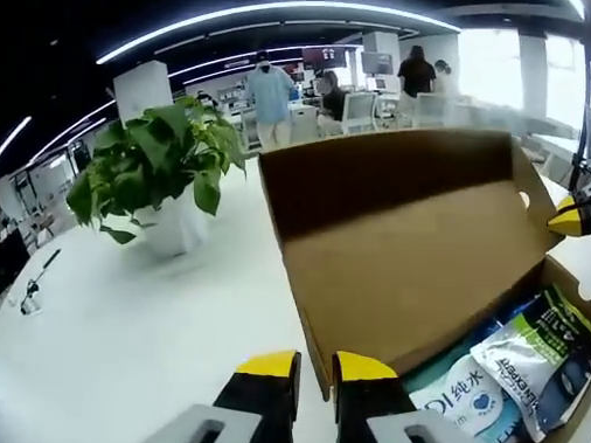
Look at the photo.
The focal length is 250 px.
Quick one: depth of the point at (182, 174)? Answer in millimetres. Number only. 373
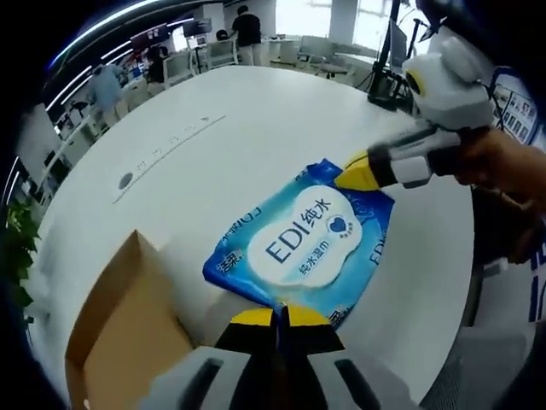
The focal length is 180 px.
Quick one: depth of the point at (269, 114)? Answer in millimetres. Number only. 321
